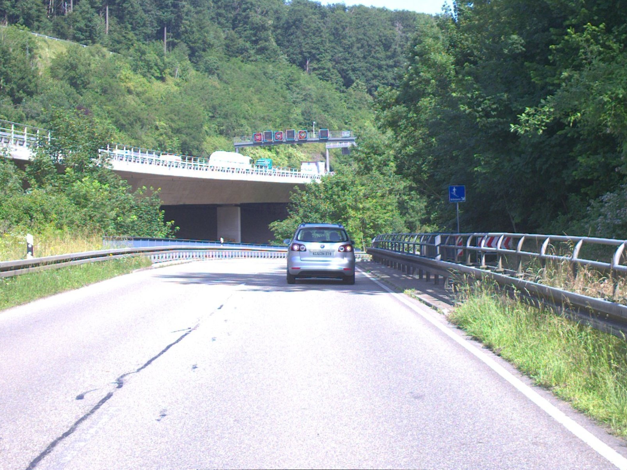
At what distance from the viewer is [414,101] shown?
78.0m

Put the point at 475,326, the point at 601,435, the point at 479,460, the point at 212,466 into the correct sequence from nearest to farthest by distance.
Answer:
the point at 212,466
the point at 479,460
the point at 601,435
the point at 475,326

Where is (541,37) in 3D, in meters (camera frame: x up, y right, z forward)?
(5.09, 5.91, 34.81)

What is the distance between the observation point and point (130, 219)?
55.5 m

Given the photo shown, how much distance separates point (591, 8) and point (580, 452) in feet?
80.2

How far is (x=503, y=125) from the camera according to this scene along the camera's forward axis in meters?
35.3

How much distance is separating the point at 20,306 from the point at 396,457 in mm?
15787

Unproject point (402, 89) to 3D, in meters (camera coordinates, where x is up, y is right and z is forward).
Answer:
(8.38, 5.16, 78.02)

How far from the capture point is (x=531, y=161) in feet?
116

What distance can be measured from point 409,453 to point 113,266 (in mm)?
28964

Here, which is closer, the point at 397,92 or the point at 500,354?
the point at 500,354

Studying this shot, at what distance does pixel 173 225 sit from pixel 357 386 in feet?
198

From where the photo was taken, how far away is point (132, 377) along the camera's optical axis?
1297 cm

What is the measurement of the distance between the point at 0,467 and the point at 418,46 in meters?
69.5

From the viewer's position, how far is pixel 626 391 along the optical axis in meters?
10.9

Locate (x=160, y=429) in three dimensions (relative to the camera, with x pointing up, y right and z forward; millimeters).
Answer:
(-1426, -1132, 9906)

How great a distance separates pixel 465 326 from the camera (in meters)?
19.6

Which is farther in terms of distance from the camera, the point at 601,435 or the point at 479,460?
the point at 601,435

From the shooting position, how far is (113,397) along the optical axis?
11551 mm

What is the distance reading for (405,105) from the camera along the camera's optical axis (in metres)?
78.0

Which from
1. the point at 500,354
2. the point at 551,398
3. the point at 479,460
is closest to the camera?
the point at 479,460

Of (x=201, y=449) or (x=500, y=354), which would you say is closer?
(x=201, y=449)

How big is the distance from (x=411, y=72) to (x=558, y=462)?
7015 centimetres
